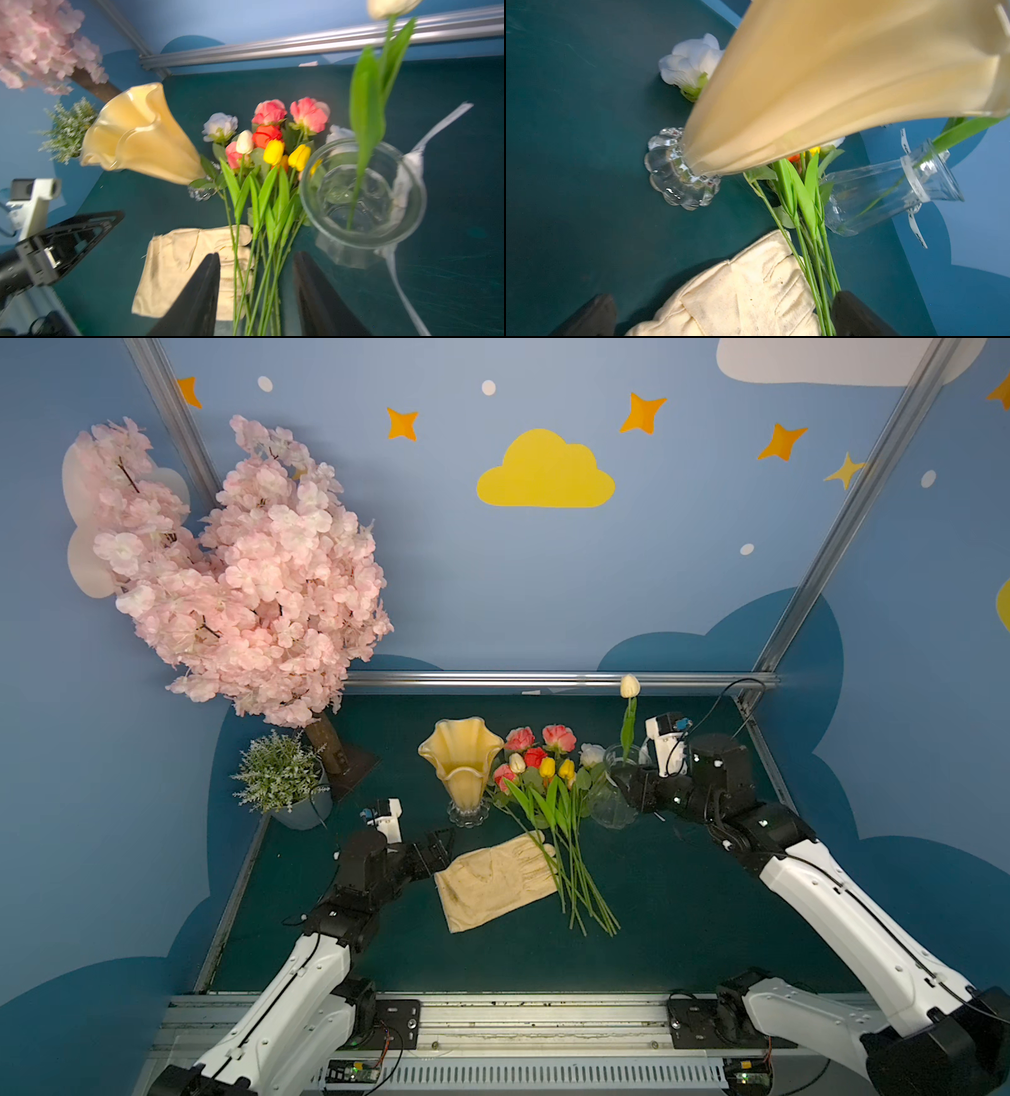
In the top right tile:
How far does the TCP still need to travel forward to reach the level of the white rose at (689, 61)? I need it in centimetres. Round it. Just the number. 20
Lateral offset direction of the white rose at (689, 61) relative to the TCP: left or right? left
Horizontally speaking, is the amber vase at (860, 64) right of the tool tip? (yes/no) yes
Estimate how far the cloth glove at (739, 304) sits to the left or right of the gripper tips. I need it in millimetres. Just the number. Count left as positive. -13
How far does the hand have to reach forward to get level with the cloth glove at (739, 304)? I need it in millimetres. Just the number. 76
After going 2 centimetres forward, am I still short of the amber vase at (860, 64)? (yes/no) yes
